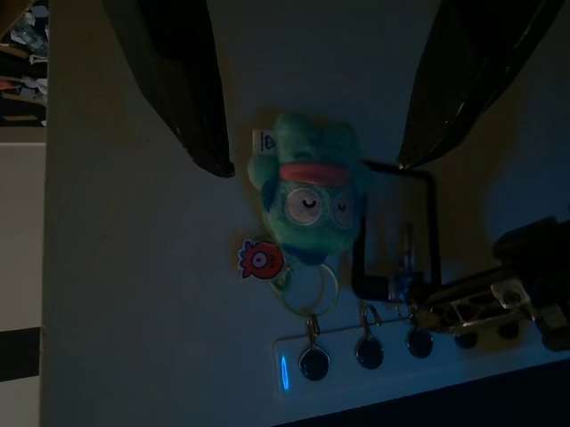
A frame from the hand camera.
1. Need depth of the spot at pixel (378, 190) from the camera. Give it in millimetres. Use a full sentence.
The depth of the spot at pixel (378, 190) is 283 millimetres.
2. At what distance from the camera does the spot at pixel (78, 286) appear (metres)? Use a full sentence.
Looking through the camera, the spot at pixel (78, 286) is about 0.217 metres away.
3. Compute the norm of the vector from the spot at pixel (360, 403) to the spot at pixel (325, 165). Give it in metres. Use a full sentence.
The actual distance between the spot at pixel (360, 403) and the spot at pixel (325, 165) is close to 0.170 metres.
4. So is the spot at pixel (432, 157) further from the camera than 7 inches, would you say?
no
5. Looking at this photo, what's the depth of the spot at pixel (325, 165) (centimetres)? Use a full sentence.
Relative to the camera, the spot at pixel (325, 165) sits at a depth of 23.5 centimetres.
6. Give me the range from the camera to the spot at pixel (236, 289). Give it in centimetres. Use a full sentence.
Seen from the camera, the spot at pixel (236, 289) lies at a depth of 24.2 centimetres.
